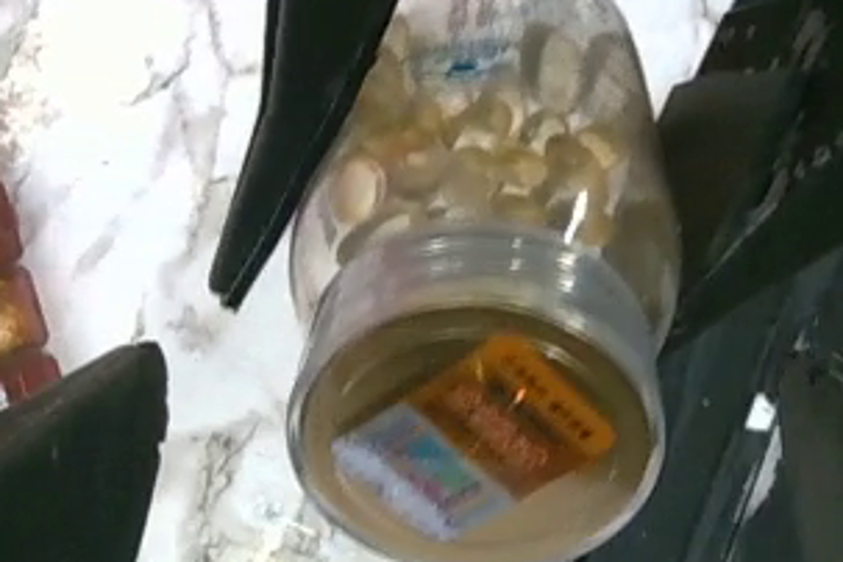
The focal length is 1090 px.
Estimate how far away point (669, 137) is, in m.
0.175
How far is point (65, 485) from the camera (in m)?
0.116
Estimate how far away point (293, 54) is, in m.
0.128
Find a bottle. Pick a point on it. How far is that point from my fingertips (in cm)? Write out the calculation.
Where the fingertips would meet: pixel (470, 376), depth: about 14.9 cm
Bottle: pixel (488, 251), depth: about 11.1 cm
Ahead = object depth - fingertip depth = 11.1 - 14.9 = -3.8 cm
Right of the fingertips: about 0.3 cm
Down from the fingertips: about -1.7 cm
Straight-line distance = sqrt(ahead^2 + right^2 + down^2) = sqrt((-3.8)^2 + 0.3^2 + (-1.7)^2) = 4.2 cm
